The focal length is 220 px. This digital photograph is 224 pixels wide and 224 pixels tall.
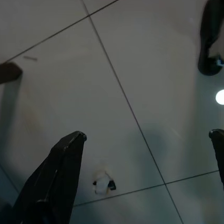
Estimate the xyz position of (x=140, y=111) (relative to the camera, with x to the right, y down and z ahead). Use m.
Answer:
(0.087, -0.003, 0.656)

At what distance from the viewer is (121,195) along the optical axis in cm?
81.7

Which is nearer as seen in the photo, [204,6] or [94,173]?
[204,6]

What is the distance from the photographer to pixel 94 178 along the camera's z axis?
0.791 metres

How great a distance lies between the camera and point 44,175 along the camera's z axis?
76 millimetres

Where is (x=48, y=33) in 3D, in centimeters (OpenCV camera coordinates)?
(-18.3, -22.8, 62.6)

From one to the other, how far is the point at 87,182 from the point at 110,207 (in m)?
0.148

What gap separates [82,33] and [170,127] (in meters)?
0.377

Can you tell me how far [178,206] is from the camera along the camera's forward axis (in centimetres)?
77.9

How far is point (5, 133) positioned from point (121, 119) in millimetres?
471

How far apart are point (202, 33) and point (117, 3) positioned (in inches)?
9.22

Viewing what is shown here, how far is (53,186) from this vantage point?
0.073m

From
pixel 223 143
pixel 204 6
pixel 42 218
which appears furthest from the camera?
pixel 204 6

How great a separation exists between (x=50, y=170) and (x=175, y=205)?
809 millimetres

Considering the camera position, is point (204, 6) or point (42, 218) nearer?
point (42, 218)

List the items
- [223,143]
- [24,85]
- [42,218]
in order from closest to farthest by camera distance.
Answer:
[42,218] → [223,143] → [24,85]

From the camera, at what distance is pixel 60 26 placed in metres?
0.610

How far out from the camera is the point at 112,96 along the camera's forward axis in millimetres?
650

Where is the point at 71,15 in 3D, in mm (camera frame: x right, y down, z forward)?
(-110, -264, 593)

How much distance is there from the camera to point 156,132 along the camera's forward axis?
670mm

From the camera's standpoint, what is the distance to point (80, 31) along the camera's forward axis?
0.603 metres

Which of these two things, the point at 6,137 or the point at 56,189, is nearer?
the point at 56,189

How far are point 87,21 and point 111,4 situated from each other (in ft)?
0.265
